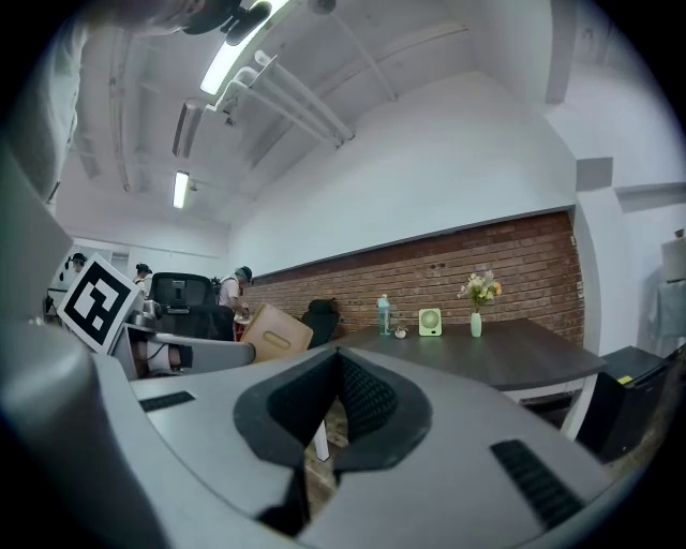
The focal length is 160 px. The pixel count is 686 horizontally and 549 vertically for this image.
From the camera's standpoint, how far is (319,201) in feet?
5.93

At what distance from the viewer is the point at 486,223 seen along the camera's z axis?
2.832 feet

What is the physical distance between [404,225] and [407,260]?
11.14 inches

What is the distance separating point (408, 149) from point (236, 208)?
392.7cm

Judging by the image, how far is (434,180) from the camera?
1052 millimetres

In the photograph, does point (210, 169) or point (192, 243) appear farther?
point (192, 243)

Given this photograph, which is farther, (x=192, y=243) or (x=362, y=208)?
(x=192, y=243)

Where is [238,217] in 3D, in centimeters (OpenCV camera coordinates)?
(-272.5, -142.2, 372.7)

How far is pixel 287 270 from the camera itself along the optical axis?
89.89 inches

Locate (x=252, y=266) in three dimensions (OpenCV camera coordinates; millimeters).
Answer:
(-1673, -89, 2797)

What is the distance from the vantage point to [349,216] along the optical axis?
1518 millimetres

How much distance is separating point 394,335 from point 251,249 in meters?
2.98

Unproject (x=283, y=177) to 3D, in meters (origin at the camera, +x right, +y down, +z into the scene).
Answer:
(-0.997, -1.593, 2.445)

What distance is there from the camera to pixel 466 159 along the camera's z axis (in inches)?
35.28

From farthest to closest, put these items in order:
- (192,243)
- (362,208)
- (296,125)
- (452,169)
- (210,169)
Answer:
(192,243)
(210,169)
(296,125)
(362,208)
(452,169)

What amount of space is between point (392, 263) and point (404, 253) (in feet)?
0.43

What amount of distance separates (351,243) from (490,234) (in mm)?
1135

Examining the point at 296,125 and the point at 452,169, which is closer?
the point at 452,169

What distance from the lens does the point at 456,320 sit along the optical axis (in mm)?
1013

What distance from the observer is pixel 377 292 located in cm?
142.2

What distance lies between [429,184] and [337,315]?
1346 millimetres

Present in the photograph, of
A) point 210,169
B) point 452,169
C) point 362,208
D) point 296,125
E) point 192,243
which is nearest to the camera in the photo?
point 452,169

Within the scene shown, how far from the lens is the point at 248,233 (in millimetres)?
3116
